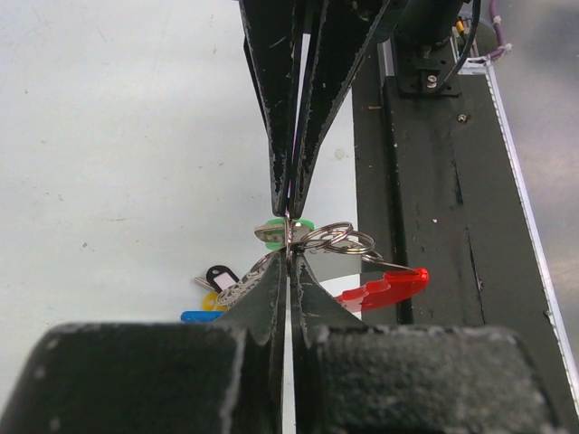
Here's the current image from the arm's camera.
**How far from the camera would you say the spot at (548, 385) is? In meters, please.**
0.272

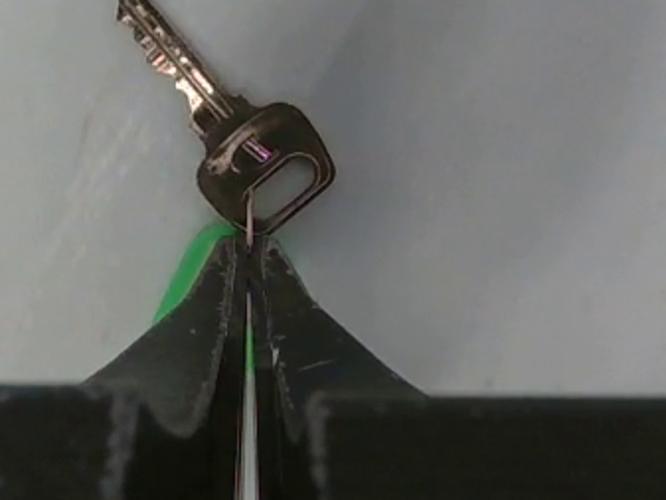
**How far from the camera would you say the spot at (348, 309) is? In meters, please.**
0.159

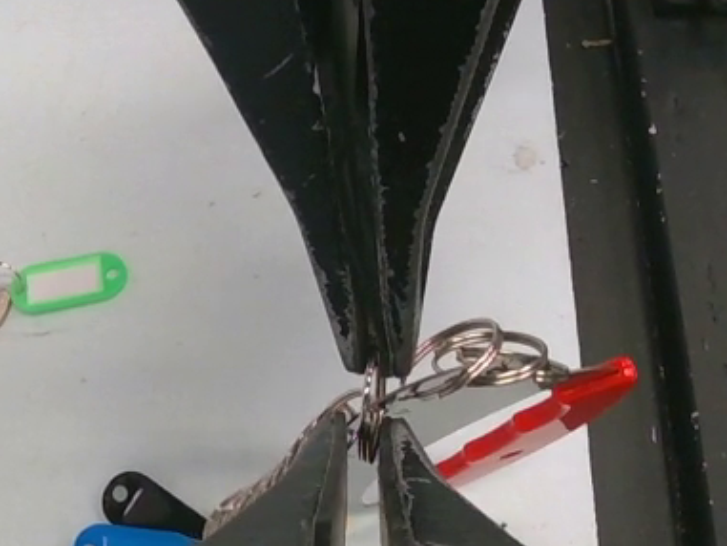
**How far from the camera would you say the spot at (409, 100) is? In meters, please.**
0.096

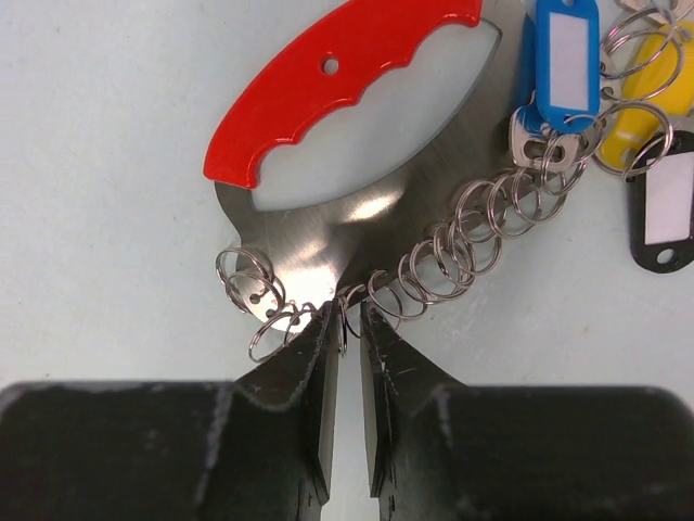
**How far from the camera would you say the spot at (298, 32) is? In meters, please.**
0.150

